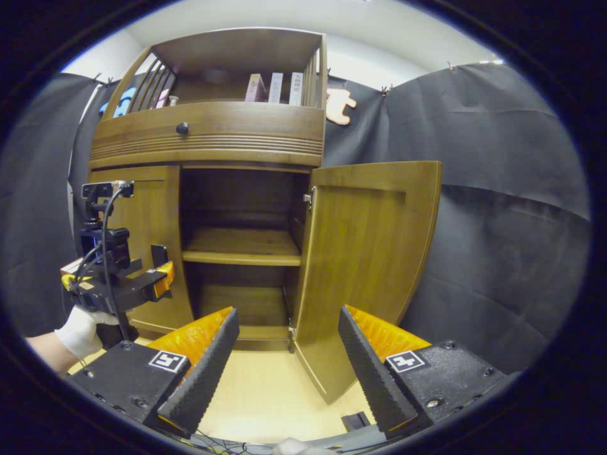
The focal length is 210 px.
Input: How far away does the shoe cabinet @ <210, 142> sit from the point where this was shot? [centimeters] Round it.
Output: Roughly 33 centimeters.
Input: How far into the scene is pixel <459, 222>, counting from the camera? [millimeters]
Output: Roughly 612 millimeters.
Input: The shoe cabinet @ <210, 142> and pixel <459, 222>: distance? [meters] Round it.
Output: Roughly 0.85 meters.
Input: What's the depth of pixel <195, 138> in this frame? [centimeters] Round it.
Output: Roughly 32 centimeters.
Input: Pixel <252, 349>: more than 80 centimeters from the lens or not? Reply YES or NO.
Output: NO.
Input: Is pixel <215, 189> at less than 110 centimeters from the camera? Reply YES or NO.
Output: YES.
